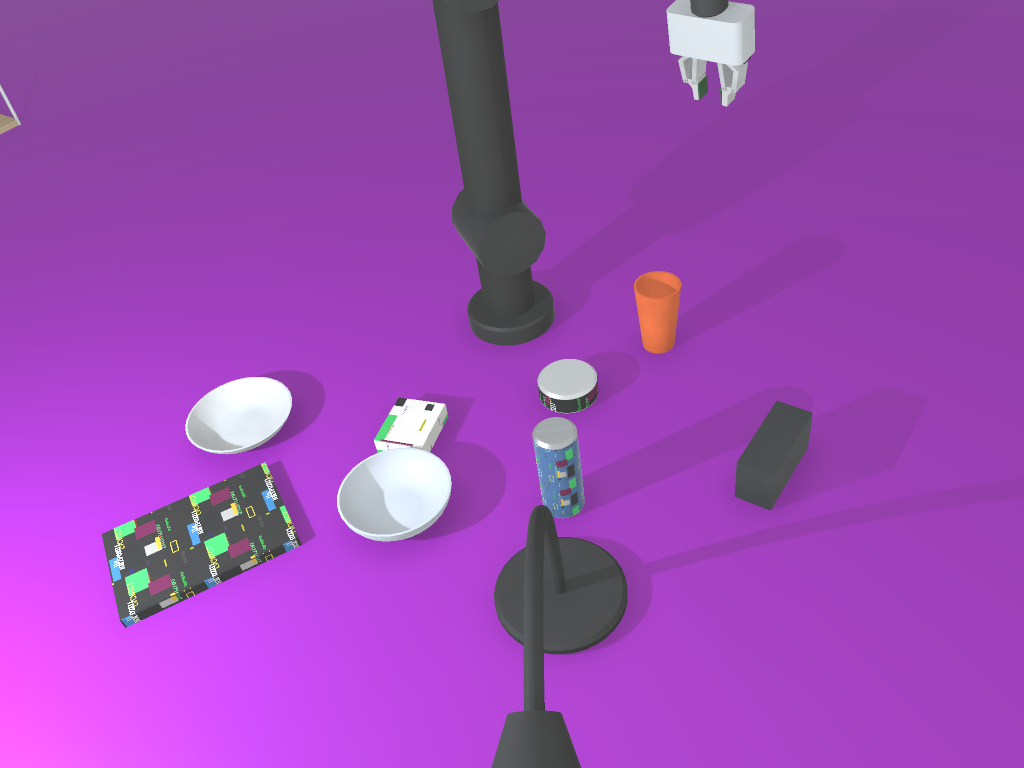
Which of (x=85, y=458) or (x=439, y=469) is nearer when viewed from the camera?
(x=439, y=469)

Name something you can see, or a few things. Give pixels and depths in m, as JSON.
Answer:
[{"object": "bowl", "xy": [394, 494], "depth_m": 1.182}, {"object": "block", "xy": [773, 455], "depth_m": 1.072}]

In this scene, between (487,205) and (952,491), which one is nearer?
(952,491)

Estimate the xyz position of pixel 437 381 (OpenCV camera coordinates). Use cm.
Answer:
(-11.2, -0.4, 134.5)

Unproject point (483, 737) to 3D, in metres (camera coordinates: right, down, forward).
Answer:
(-0.030, 0.366, 0.924)

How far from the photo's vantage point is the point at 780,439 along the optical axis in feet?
3.573

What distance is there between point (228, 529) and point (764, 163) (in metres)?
1.168

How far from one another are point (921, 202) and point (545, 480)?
0.909 meters

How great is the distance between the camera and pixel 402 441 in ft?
4.007

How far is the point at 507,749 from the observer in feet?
2.056

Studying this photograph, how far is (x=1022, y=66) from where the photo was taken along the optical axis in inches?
72.60

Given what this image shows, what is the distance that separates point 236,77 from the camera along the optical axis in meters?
2.333

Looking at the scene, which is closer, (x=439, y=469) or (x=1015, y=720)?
(x=1015, y=720)

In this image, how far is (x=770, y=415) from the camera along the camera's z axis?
1.120 metres

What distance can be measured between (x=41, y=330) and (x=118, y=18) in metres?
1.680

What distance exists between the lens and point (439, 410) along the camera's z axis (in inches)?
49.52

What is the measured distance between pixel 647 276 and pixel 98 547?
2.760 feet

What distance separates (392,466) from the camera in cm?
119.7
